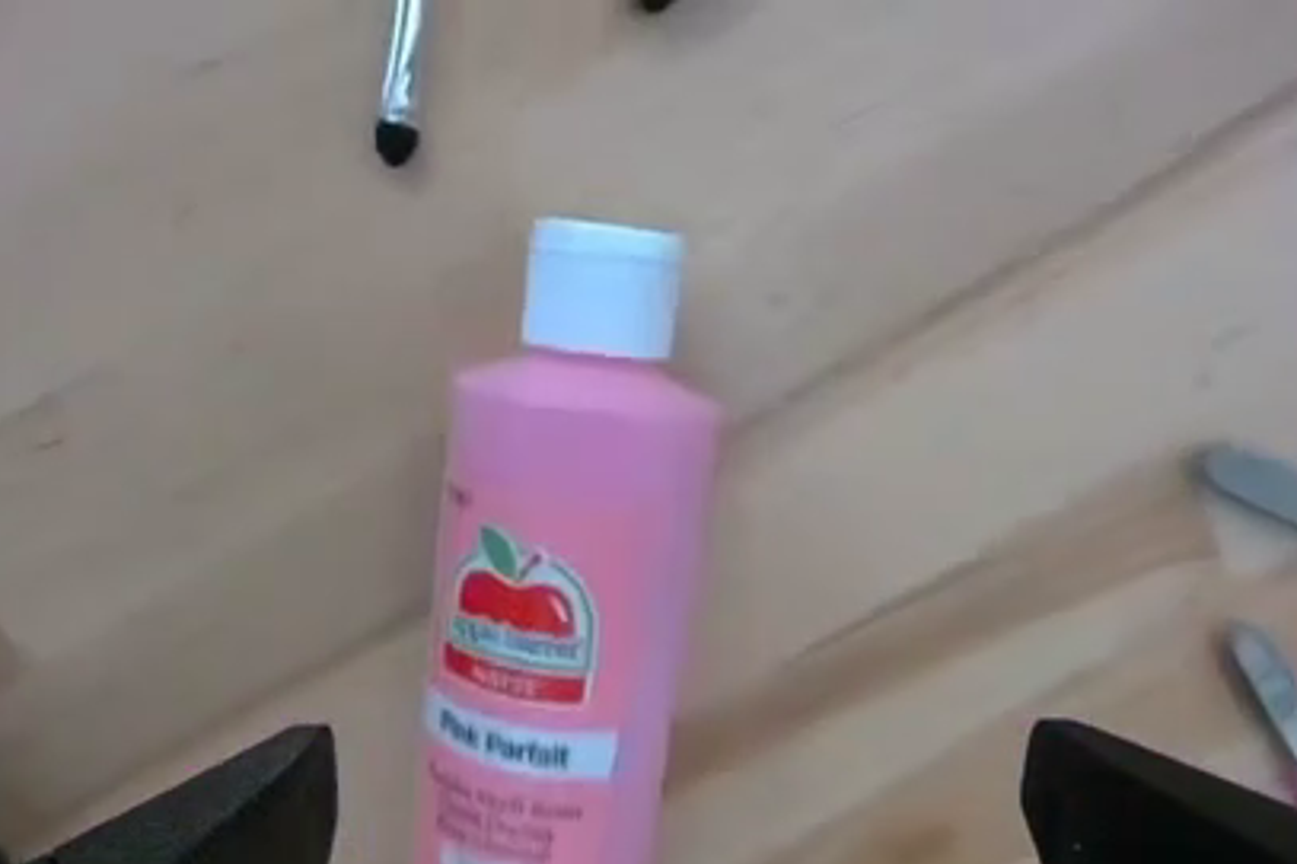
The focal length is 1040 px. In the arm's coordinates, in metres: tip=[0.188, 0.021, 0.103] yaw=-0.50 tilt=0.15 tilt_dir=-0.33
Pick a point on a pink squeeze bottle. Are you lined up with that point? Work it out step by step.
Pink squeeze bottle: at (584, 435)
Spot straight below the gripper: (585, 556)
Gap right in the picture ≈ 0.000 m
Gap up in the picture ≈ 0.021 m
Picture right, in the arm's axes = (cos(yaw), sin(yaw)) = (cos(-0.50), sin(-0.50)) = (0.878, -0.479)
Picture up, in the arm's axes = (-sin(yaw), cos(yaw)) = (0.479, 0.878)
Move = gap right · picture right + gap up · picture up = 0.000 · (0.878, -0.479) + 0.021 · (0.479, 0.878) = (0.010, 0.018) m
New position = tip + move = (0.188, 0.021) + (0.010, 0.018) = (0.198, 0.039) m
Distance to move = √(0.010² + 0.018²) = 0.021 m
Lined up (within 0.02 m)? 0.021 ≥ 0.02, so no
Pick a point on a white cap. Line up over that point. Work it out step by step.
White cap: at (603, 269)
Spot straight below the gripper: (585, 556)
Gap right in the picture ≈ 0.005 m
Gap up in the picture ≈ 0.047 m
Picture right, in the arm's axes = (cos(yaw), sin(yaw)) = (cos(-0.50), sin(-0.50)) = (0.878, -0.479)
Picture up, in the arm's axes = (-sin(yaw), cos(yaw)) = (0.479, 0.878)
Move = gap right · picture right + gap up · picture up = 0.005 · (0.878, -0.479) + 0.047 · (0.479, 0.878) = (0.027, 0.039) m
New position = tip + move = (0.188, 0.021) + (0.027, 0.039) = (0.215, 0.060) m
Distance to move = √(0.027² + 0.039²) = 0.047 m
Lined up before moving (within 0.02 m)? 0.047 ≥ 0.02, so no
